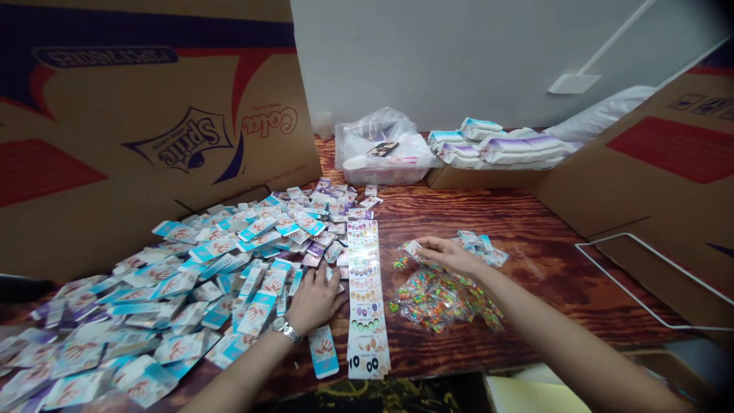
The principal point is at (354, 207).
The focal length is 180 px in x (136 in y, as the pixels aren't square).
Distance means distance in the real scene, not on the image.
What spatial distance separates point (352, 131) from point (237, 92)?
45.6 centimetres

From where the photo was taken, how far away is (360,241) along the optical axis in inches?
18.04

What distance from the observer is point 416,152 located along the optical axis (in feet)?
1.955

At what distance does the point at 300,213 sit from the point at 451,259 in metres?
0.349

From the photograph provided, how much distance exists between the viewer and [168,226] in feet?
1.309

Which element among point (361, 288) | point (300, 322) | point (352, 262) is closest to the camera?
point (300, 322)

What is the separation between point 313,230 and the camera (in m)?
0.430

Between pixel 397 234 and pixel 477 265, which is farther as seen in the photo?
pixel 397 234

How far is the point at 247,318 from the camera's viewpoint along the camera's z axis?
1.040 ft

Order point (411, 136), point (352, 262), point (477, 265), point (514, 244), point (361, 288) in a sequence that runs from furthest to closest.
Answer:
1. point (411, 136)
2. point (514, 244)
3. point (352, 262)
4. point (361, 288)
5. point (477, 265)

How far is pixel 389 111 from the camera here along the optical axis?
2.474ft

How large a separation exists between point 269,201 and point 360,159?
307mm

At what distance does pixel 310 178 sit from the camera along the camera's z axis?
26.40 inches

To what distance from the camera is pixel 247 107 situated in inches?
14.81

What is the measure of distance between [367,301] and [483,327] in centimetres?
24.8

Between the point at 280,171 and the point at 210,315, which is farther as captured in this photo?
the point at 280,171

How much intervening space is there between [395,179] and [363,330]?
0.566 m

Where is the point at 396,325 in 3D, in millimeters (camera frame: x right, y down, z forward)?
(85, 320, 367)

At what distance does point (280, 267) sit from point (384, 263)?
250 mm

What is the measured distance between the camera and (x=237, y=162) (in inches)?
17.62

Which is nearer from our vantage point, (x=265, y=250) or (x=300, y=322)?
(x=300, y=322)

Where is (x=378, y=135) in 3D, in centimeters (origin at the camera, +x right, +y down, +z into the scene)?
(9.5, -38.3, 72.6)

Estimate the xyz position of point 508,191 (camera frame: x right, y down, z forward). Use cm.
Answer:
(60.5, -8.5, 70.6)
